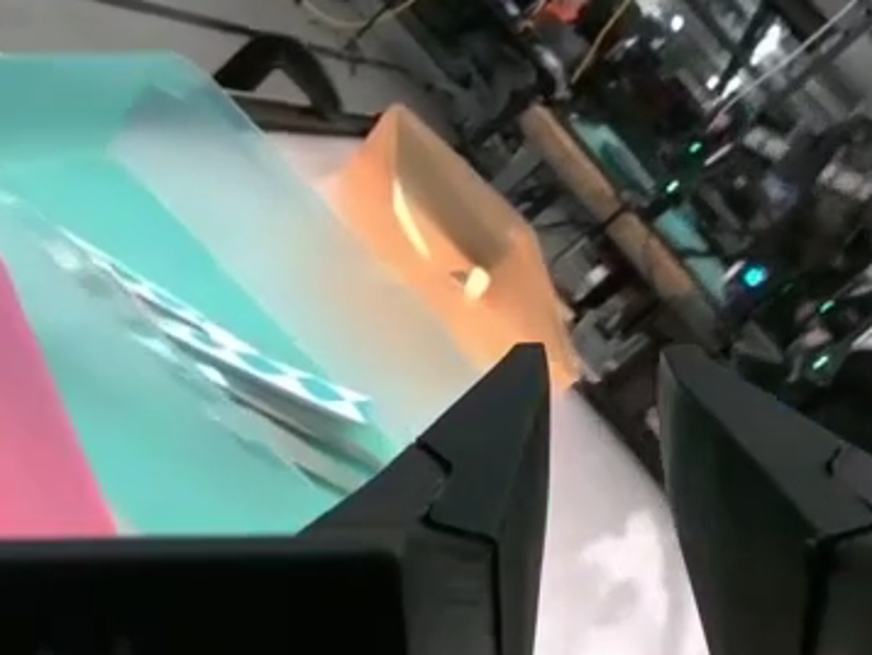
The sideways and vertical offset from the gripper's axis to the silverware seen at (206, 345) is 16.2 centimeters to the left and 11.6 centimeters down.
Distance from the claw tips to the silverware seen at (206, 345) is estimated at 30.7 centimeters.
